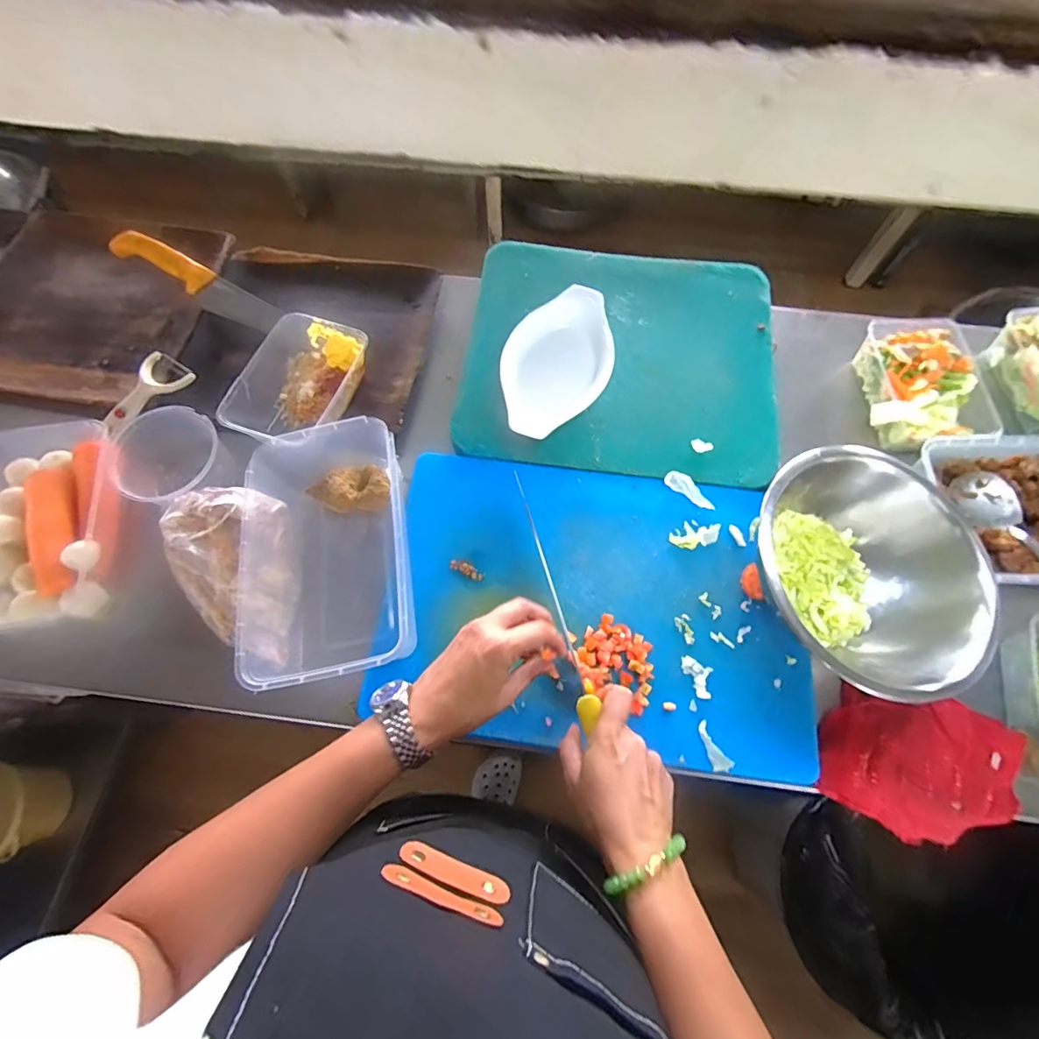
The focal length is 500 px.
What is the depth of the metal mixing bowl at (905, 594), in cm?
48.2
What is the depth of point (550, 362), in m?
0.601
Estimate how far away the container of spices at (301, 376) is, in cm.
59.9
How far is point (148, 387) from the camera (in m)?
0.603
